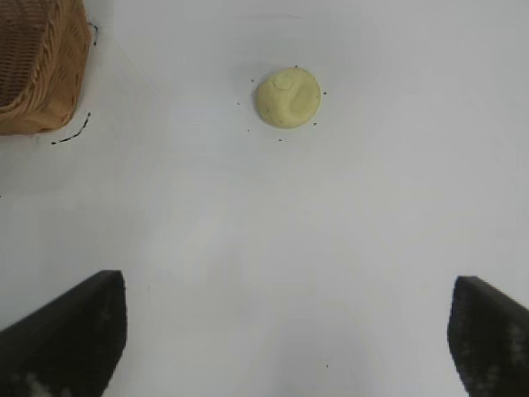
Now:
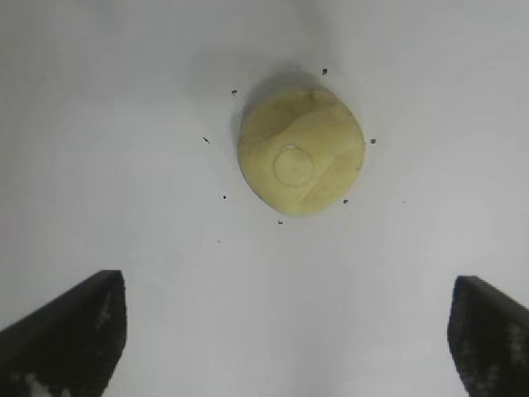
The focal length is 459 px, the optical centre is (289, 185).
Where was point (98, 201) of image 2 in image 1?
[169, 137]
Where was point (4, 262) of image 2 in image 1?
[108, 180]
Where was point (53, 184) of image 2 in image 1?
[143, 130]
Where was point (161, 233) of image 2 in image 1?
[206, 151]
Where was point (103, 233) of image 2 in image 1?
[171, 155]
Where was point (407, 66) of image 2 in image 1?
[335, 49]
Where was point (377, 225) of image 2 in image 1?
[333, 132]
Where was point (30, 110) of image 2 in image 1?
[132, 92]
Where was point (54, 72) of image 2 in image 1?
[147, 71]
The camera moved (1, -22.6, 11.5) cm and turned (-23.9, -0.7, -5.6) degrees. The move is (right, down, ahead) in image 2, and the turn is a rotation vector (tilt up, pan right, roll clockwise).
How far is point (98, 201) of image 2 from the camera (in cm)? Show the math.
Same point in image 1: (169, 137)
Lens distortion: small
Without the rotation = (169, 137) rotated by (23.9, 0.7, 5.6) degrees = (174, -92)
Shift in y = -92 − 201 = -293 px
Pixels from centre = -92 − 185 = -277 px
Depth = (focal length × move down − pixels from centre × move ahead) ÷ shift = (459 × (-22.6) − (-277) × 11.5) ÷ (-293) = (-10373.4 − (-3185.5)) ÷ (-293) = -7187.9 ÷ (-293) = 24.5 cm
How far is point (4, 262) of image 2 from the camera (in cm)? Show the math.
Same point in image 1: (108, 180)
Lens distortion: small
Without the rotation = (108, 180) rotated by (23.9, 0.7, 5.6) degrees = (107, -44)
Shift in y = -44 − 262 = -306 px
Pixels from centre = -44 − 185 = -229 px
Depth = (focal length × move down − pixels from centre × move ahead) ÷ shift = (459 × (-22.6) − (-229) × 11.5) ÷ (-306) = (-10373.4 − (-2633.5)) ÷ (-306) = -7739.9 ÷ (-306) = 25.3 cm
